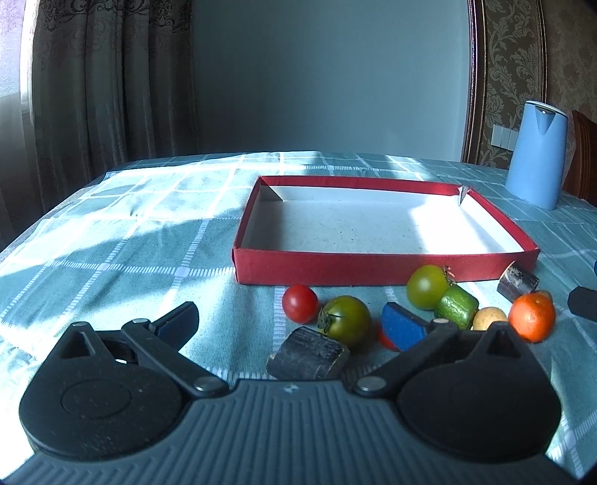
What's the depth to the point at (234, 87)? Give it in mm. 1112 millimeters
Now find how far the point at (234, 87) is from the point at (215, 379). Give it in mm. 1291 millimeters
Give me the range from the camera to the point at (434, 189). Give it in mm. 380 millimeters
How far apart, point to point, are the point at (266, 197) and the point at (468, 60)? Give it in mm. 1055 millimeters
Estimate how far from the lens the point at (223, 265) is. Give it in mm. 246 millimeters
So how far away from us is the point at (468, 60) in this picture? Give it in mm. 770 millimeters
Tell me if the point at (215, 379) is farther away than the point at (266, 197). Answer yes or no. No
